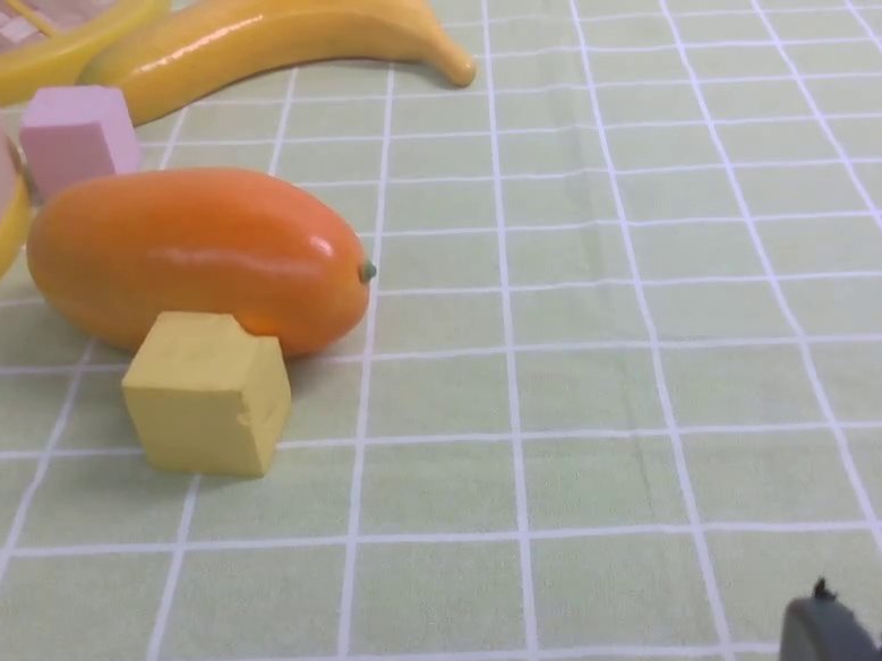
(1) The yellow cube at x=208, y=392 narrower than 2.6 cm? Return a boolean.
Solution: False
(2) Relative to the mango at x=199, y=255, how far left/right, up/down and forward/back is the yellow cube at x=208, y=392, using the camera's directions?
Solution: 0.8 cm right, 4.2 cm down, 2.1 cm back.
